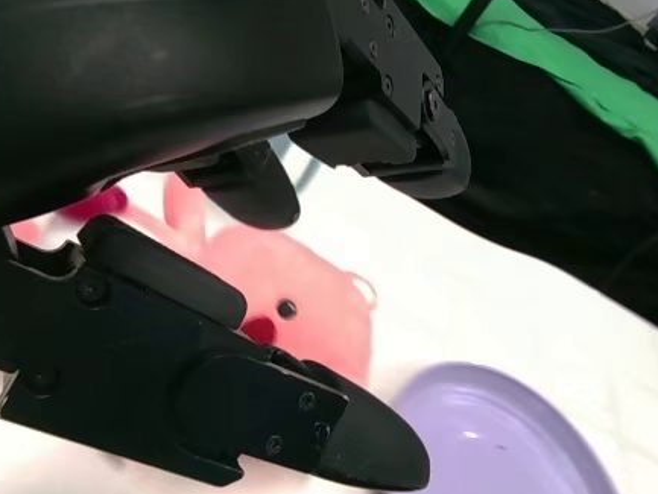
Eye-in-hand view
From where the camera stands, is the surface at (x=409, y=207) or the surface at (x=78, y=449) closer?
The surface at (x=78, y=449), I think.
Has the surface at (x=491, y=46) got more than 630 millimeters of space between it and the camera?
Yes.
The surface at (x=379, y=95) — depth (millimeters)?
About 121 millimeters from the camera.
how far away is the surface at (x=632, y=117) from the camera in this shot
In millimeters, please.
Close to 876 millimeters.
